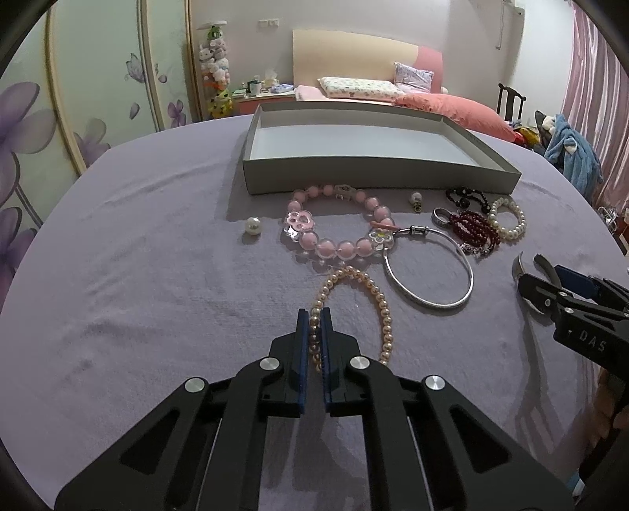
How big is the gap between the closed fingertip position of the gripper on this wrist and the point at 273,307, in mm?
23

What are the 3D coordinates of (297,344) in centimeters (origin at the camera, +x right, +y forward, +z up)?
(-0.6, 8.7, -3.4)

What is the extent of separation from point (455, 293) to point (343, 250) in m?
0.08

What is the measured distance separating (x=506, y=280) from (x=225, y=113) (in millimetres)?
2129

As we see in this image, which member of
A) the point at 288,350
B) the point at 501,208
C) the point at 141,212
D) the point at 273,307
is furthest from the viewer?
the point at 501,208

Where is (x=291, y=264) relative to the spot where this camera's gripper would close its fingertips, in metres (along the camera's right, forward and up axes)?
(-0.014, 0.023, 0.029)

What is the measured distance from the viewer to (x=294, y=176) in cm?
19.1

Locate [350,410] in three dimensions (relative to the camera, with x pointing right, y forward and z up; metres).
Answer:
(0.011, 0.063, -0.047)

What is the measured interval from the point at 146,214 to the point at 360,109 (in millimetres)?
330

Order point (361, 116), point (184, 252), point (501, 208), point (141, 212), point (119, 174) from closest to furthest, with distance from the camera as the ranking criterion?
point (184, 252)
point (141, 212)
point (501, 208)
point (119, 174)
point (361, 116)

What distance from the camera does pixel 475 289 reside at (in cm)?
14.2

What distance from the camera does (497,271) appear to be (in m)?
0.15

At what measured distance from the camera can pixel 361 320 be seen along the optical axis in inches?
5.09

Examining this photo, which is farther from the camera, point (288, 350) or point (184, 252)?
point (184, 252)

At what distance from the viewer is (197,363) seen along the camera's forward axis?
10.8 centimetres

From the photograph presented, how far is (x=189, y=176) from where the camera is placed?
22.7 centimetres

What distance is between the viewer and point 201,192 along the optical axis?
0.680ft

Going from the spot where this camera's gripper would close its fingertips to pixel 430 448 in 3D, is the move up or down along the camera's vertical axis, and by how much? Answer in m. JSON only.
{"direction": "down", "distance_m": 0.017}

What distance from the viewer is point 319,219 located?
0.601ft

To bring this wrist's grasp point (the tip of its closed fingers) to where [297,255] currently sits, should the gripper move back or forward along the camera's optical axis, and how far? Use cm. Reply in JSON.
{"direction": "forward", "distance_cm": 2.9}

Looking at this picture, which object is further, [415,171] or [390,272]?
[415,171]

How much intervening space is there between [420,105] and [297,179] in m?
1.31

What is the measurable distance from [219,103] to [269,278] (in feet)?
6.73

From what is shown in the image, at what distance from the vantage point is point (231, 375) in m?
0.11

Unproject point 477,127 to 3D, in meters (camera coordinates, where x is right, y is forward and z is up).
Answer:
(0.911, 0.982, 0.711)

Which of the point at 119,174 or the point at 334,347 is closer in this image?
the point at 334,347

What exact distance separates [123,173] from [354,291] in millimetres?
340
